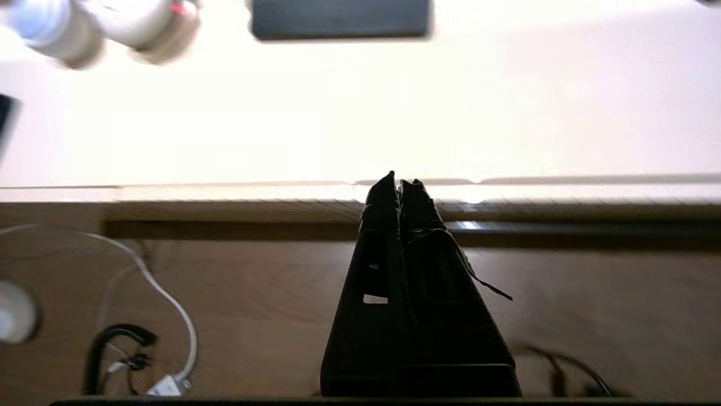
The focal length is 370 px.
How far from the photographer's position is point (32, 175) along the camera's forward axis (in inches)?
18.37

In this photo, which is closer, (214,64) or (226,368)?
(214,64)

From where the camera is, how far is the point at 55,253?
911 millimetres

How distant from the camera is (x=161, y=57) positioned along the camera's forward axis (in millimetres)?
458

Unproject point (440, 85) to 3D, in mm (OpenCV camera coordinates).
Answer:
(86, -134, 412)

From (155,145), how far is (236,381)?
0.57 metres

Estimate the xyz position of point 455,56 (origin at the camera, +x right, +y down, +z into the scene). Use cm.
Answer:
(10.3, -16.8, 41.4)

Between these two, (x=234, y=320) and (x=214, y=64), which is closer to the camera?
(x=214, y=64)

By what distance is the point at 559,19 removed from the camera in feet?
1.33

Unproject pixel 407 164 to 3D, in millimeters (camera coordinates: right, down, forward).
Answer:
(48, -45, 406)

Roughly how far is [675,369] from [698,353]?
6.0cm

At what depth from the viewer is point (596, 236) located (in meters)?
0.79

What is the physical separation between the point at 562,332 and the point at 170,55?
847 millimetres

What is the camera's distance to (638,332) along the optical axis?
2.437 feet

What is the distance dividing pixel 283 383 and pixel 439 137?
63.9cm

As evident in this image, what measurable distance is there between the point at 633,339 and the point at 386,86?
72.9cm

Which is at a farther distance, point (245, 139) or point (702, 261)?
point (702, 261)

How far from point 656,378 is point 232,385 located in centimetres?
84.3

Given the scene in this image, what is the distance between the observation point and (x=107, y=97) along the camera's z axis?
18.23 inches

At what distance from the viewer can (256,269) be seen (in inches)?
32.36

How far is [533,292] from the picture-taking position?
0.78 metres
